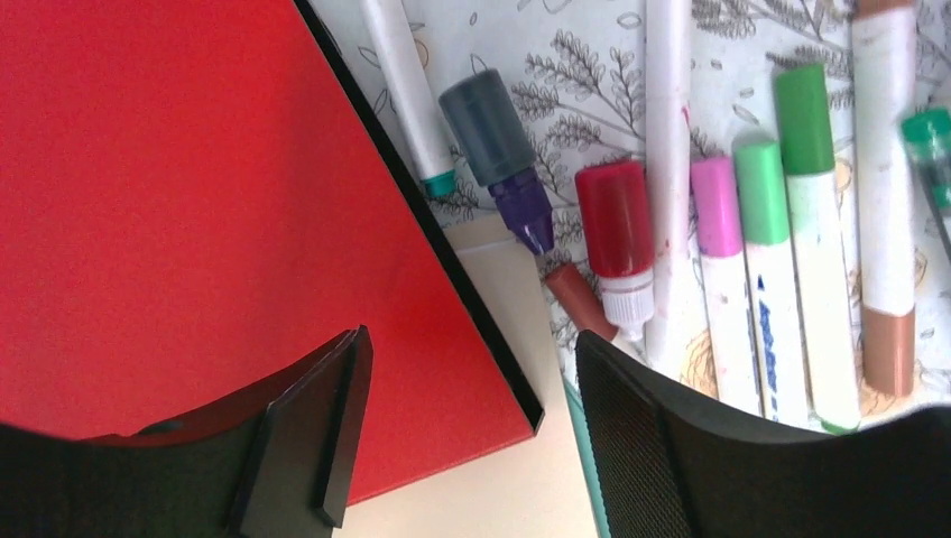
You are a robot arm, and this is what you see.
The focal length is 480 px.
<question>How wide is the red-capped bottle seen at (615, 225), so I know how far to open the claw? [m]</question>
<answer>0.020</answer>
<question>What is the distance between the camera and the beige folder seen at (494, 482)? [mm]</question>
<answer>185</answer>
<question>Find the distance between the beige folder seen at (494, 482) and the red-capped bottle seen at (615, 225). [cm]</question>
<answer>10.9</answer>
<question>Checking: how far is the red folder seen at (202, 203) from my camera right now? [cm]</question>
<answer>16.6</answer>
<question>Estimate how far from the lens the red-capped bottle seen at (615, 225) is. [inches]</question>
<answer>5.7</answer>
